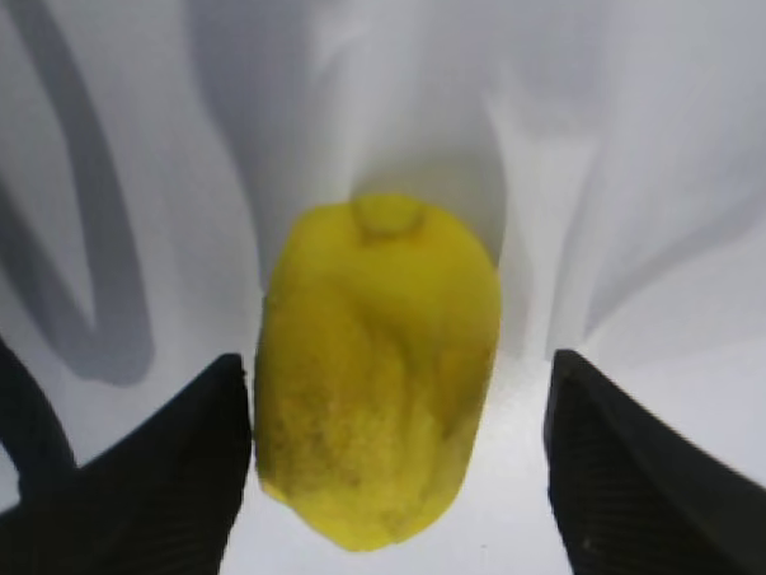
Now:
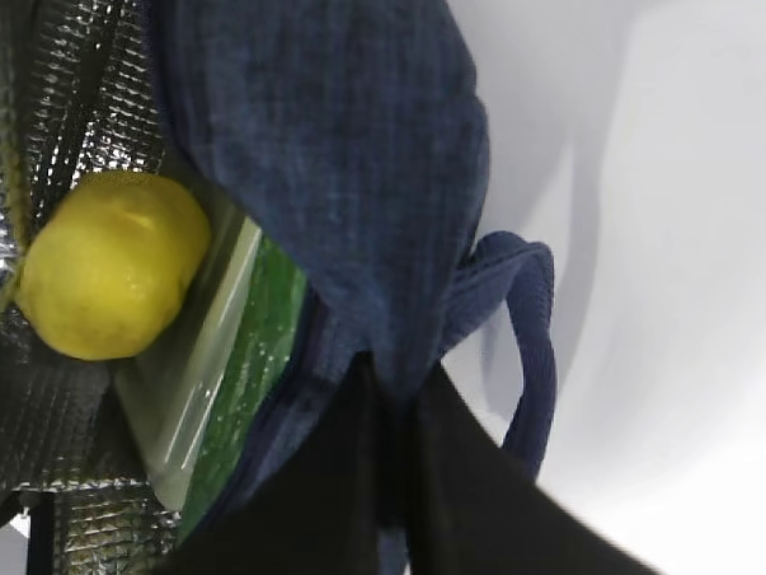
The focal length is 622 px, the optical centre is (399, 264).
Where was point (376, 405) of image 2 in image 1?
on the gripper
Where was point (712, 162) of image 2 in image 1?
out of view
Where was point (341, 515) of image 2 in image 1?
on the gripper
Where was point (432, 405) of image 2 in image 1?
on the gripper
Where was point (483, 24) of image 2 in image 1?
out of view
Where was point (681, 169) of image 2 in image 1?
out of view
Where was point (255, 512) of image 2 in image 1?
on the gripper
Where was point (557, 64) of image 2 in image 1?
out of view
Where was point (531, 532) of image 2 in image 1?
on the gripper
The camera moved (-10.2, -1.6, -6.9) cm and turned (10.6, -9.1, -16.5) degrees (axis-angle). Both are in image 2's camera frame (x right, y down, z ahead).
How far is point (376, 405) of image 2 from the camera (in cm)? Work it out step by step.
Match in image 1: it moves with the camera, so can't triangulate
Estimated depth ~ 9.6 cm
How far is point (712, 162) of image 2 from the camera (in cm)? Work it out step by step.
Match in image 1: out of view, so can't triangulate
Estimated depth ~ 20.7 cm
